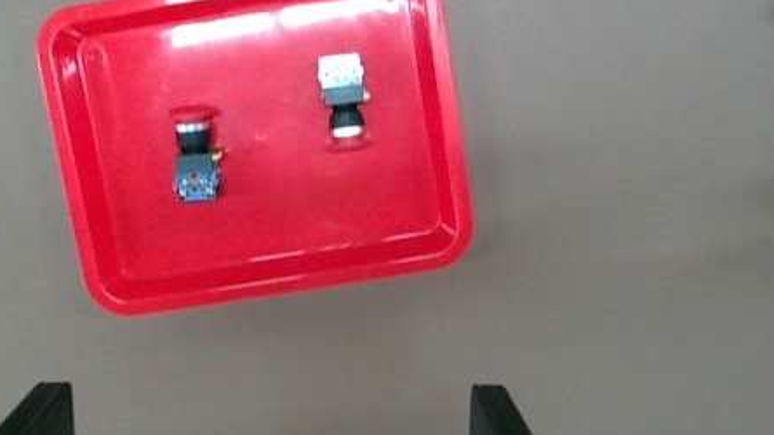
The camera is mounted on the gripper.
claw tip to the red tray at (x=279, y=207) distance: 42.7 centimeters.
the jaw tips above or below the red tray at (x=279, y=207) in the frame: Below.
